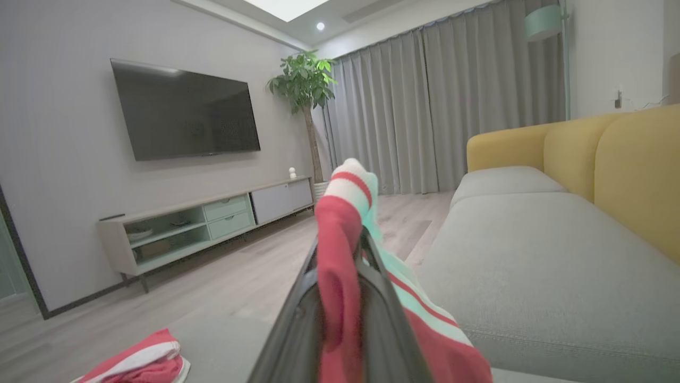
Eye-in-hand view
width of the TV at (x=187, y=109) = 0.72 m
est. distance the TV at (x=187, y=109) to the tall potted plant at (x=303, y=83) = 1.45 m
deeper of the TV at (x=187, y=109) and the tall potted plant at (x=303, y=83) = the tall potted plant
